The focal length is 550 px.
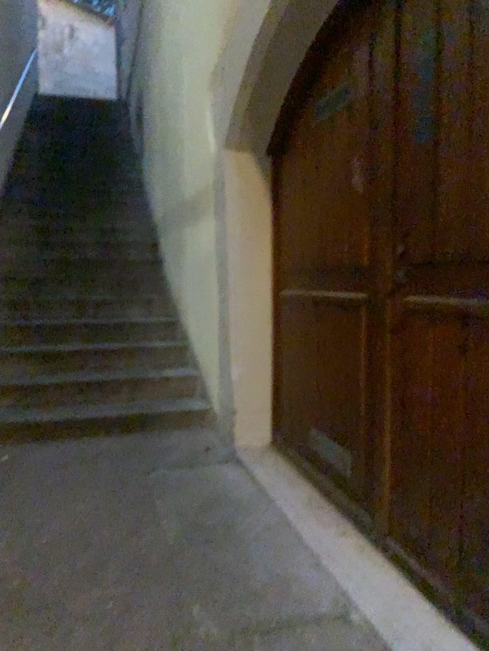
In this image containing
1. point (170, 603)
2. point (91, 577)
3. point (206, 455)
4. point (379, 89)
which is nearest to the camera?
point (170, 603)

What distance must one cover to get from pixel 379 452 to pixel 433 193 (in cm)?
97

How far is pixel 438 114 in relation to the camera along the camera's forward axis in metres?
1.67

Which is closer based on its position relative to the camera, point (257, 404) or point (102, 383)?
point (257, 404)

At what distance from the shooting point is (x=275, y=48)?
8.21 ft

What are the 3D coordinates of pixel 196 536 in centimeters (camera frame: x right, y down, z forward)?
(-18, 83, 207)

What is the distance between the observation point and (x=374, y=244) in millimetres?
2061

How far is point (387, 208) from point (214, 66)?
1847 mm

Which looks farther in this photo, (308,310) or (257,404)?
(257,404)

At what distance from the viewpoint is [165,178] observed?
4988mm

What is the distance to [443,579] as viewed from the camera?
1705mm

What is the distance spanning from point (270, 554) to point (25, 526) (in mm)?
986

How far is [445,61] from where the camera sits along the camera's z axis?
5.36 ft

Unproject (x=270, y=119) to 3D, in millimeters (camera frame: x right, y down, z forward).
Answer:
(138, -1040, 2859)

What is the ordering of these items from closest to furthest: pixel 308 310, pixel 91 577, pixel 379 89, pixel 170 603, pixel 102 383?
pixel 170 603
pixel 91 577
pixel 379 89
pixel 308 310
pixel 102 383

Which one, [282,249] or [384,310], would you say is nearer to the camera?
[384,310]

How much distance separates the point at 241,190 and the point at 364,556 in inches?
75.3

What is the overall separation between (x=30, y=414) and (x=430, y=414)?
2.52 m

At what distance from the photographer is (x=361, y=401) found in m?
2.18

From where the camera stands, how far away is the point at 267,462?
284 centimetres

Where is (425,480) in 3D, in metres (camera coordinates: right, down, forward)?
(0.59, 0.53, 1.79)

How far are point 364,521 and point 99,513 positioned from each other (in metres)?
1.08

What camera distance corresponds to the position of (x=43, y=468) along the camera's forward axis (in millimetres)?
2764
